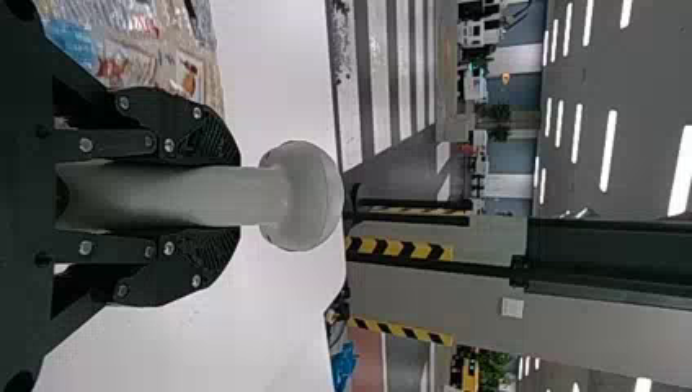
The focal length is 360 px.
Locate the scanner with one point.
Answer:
(301, 196)

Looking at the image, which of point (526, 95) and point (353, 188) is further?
point (526, 95)

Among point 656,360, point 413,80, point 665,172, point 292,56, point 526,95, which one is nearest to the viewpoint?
point 292,56

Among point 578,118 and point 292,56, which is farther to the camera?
point 578,118

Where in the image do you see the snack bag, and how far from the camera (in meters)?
[155,48], 0.246 meters

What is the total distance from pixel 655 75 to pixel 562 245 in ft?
12.974

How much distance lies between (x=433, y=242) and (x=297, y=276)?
6.637ft

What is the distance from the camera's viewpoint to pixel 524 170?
13.439 meters

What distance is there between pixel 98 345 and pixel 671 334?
2653mm

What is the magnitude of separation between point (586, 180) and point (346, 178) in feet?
19.262

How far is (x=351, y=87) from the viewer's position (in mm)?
2688

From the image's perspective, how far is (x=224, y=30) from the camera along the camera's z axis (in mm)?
383

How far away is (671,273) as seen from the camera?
1.273 meters

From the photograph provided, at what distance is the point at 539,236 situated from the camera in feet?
4.761

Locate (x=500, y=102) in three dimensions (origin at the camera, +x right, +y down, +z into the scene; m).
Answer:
(5.587, -3.476, 13.280)

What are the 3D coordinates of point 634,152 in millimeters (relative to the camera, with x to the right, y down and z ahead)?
(3554, -526, 4420)

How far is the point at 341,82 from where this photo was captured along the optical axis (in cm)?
251.4

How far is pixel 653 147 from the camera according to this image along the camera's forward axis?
153.96 inches

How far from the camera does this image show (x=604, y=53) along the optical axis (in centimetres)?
582.8
